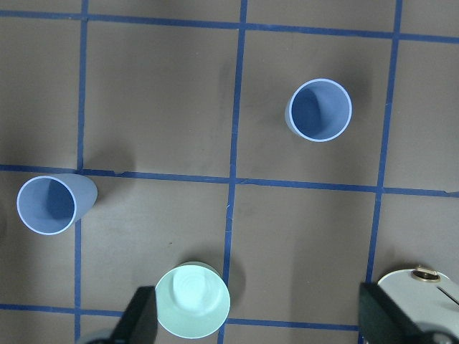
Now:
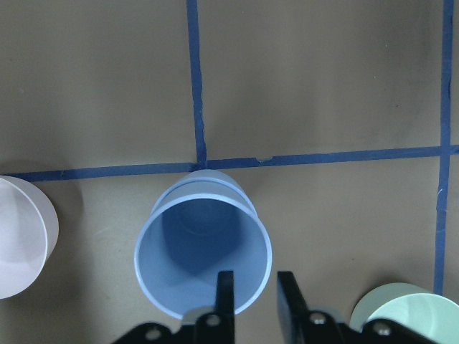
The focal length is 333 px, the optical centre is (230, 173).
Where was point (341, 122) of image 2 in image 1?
[167, 155]
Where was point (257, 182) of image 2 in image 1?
[113, 186]
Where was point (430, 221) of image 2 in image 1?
[222, 225]
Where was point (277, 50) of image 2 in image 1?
[130, 107]
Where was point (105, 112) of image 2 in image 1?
[23, 131]
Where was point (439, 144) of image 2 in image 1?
[228, 176]
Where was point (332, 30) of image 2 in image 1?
[164, 99]
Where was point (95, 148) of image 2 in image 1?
[15, 152]
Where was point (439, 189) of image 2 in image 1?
[228, 204]
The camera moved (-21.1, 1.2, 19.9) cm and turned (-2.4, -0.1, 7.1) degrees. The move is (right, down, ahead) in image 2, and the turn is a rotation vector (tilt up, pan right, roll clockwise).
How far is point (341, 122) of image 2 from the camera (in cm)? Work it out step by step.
In image 1: (167, 155)
Lens distortion: small
With the camera's turn undone = (167, 155) rotated by (2.4, 0.1, -7.1) degrees = (165, 149)
Shift in x = 165 − 341 = -176 px
Pixels from centre = 165 − 230 = -65 px
Depth = (focal length × move right − pixels from centre × move ahead) ÷ shift = (333 × (-21.1) − (-65) × 19.9) ÷ (-176) = (-7026.3 − (-1293.5)) ÷ (-176) = -5732.8 ÷ (-176) = 32.6 cm
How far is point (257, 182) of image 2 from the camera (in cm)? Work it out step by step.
In image 1: (113, 186)
Lens distortion: small
With the camera's turn undone = (113, 186) rotated by (2.4, 0.1, -7.1) degrees = (115, 186)
Shift in x = 115 − 257 = -142 px
Pixels from centre = 115 − 230 = -115 px
Depth = (focal length × move right − pixels from centre × move ahead) ÷ shift = (333 × (-21.1) − (-115) × 19.9) ÷ (-142) = (-7026.3 − (-2288.5)) ÷ (-142) = -4737.8 ÷ (-142) = 33.4 cm
